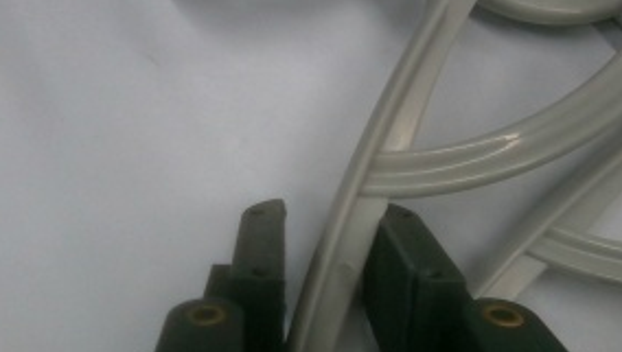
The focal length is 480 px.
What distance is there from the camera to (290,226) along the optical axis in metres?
0.116

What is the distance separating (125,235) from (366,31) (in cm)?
8.2

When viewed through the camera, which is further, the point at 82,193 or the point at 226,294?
the point at 82,193

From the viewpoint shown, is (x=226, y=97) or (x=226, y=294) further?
(x=226, y=97)

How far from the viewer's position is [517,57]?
12.7 cm

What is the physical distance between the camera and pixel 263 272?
2.87 inches

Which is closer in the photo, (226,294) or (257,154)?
(226,294)

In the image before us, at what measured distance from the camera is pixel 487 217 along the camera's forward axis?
0.380 ft

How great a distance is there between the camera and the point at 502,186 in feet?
0.387

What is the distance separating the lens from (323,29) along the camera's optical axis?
131 mm

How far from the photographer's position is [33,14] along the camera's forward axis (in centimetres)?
13.5

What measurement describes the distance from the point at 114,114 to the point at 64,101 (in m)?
0.015

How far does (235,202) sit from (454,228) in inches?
2.11

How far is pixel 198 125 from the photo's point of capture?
12.4 cm

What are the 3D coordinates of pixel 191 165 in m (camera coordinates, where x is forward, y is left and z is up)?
(0.121, 0.031, 0.003)

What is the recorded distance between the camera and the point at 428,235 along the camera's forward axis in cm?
8.1

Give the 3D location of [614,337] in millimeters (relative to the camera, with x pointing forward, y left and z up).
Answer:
(108, -67, -36)

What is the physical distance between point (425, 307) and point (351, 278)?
0.018 metres

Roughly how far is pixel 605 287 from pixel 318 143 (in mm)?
74

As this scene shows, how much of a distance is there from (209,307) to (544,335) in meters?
0.045

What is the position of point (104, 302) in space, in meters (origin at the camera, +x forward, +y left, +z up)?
(0.112, 0.051, -0.031)
